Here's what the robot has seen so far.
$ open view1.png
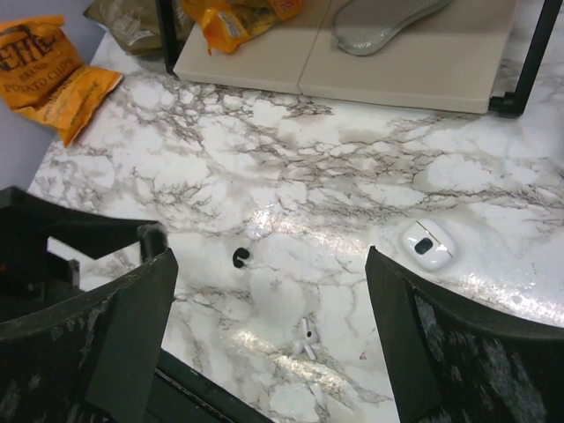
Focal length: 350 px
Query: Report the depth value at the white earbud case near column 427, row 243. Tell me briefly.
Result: About 35.4 cm from the camera.
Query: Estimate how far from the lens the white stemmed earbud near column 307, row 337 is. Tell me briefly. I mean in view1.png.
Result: I'd estimate 38.5 cm.
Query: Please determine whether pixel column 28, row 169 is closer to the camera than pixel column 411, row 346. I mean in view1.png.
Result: no
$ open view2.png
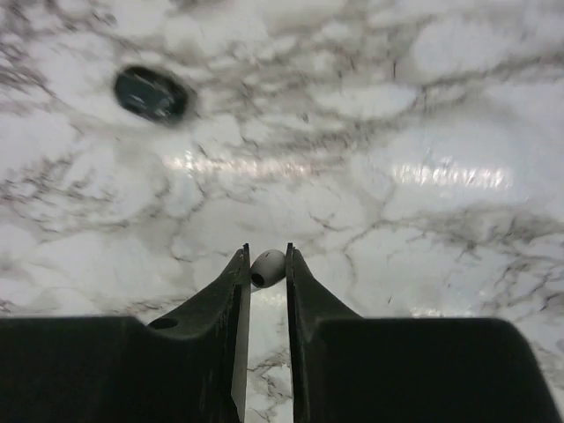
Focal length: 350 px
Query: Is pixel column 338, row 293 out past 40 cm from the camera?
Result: no
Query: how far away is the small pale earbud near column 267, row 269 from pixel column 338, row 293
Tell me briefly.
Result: Around 14.9 cm.
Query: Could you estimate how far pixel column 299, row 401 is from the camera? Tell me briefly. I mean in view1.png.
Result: About 38.5 cm from the camera.
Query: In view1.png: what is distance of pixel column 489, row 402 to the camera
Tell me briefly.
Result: About 6.4 cm.
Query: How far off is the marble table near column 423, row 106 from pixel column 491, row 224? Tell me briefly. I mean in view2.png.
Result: Roughly 10.1 cm in a straight line.
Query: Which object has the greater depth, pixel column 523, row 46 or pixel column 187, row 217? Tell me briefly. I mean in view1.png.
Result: pixel column 187, row 217
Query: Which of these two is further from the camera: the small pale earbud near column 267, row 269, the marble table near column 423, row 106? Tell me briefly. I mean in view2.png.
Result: That's the marble table.
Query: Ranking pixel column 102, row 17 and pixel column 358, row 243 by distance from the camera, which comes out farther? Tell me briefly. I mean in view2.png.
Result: Pixel column 102, row 17 is farther.
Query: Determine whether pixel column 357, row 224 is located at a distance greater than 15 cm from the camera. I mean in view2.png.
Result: yes
